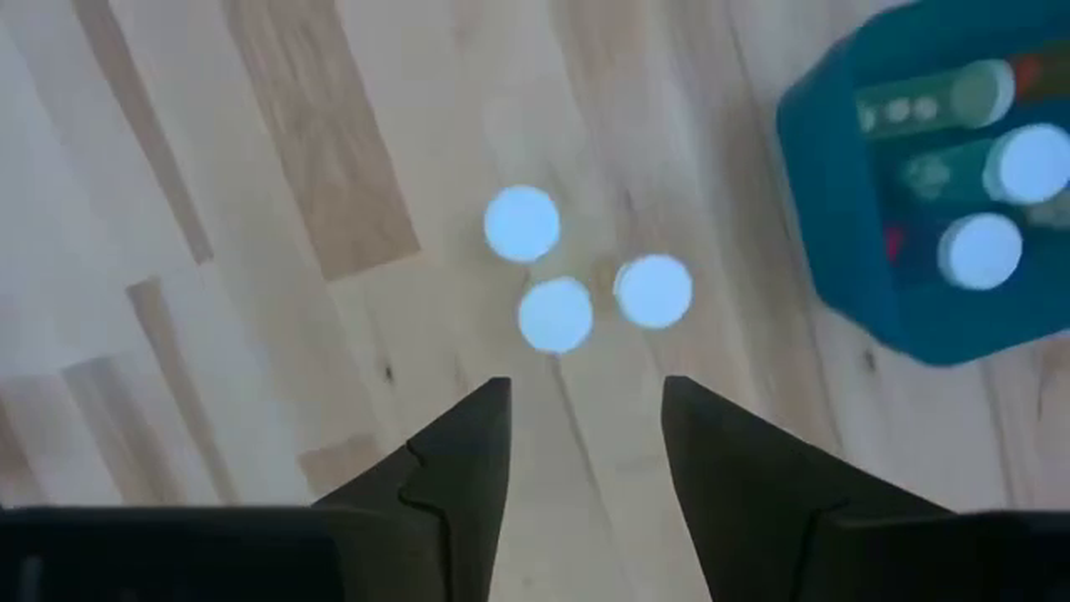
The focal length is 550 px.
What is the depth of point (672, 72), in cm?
24.3
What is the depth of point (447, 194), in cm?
24.7
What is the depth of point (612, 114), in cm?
24.4
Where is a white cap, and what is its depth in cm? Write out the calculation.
Position in the image: (982, 236)
Opposite edges: (980, 214), (980, 290)
Size in pixels = 290 - 214 = 76 px
Real size ~ 2.7 cm
Distance = focal length * real size / size in pixels = 550 * 2.7 / 76 = 19.5 cm
